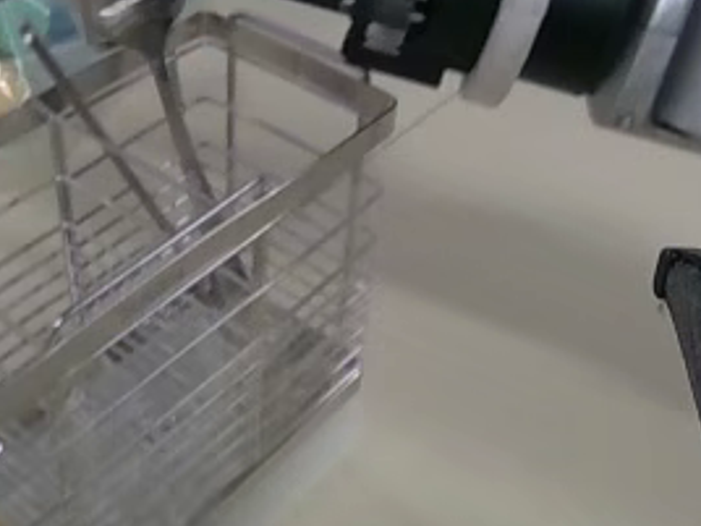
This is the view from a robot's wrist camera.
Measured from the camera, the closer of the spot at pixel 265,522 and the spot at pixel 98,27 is the spot at pixel 98,27.
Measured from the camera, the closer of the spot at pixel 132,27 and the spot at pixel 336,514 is the spot at pixel 132,27.
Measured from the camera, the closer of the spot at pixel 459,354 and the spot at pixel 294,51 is the spot at pixel 294,51.
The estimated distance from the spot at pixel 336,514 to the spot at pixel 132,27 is 17 cm.
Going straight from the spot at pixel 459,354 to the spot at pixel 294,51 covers 16 cm.
